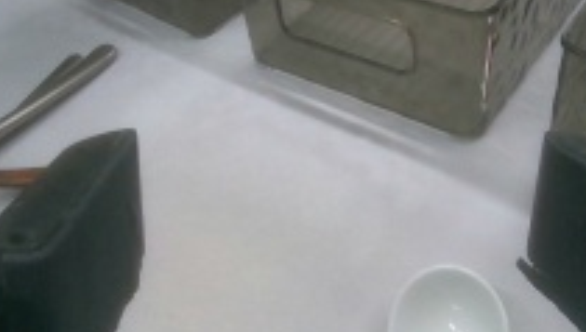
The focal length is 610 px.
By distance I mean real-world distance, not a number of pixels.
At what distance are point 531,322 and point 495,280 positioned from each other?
0.022 m

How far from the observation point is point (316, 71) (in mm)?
345

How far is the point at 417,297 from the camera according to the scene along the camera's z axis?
0.795 feet

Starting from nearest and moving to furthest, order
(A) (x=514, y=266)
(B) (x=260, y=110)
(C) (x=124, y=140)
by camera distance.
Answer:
(C) (x=124, y=140)
(A) (x=514, y=266)
(B) (x=260, y=110)

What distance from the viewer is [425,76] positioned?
11.54 inches

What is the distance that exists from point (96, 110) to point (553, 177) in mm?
320

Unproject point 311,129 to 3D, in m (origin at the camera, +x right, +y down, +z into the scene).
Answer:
(0.010, -0.020, 0.330)

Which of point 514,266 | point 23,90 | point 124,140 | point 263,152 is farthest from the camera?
point 23,90

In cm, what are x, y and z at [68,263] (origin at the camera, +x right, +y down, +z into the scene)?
(-2.6, 1.1, 7.0)

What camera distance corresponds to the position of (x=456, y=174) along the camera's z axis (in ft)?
0.968

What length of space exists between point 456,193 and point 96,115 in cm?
21.4

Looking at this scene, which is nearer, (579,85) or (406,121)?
(579,85)

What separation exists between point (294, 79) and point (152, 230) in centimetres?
12.5

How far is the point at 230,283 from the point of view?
27.1cm

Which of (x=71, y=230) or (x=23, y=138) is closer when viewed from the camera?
(x=71, y=230)

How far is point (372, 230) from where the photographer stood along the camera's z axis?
0.280m

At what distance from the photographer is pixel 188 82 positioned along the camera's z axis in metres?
0.374

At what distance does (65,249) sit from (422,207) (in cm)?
23.1

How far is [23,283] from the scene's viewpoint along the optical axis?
65mm

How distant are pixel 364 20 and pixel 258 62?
0.087m

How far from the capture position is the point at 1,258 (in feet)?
0.213

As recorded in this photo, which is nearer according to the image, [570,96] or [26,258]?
[26,258]

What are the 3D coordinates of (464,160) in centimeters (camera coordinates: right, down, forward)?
(8.4, -0.3, 30.0)
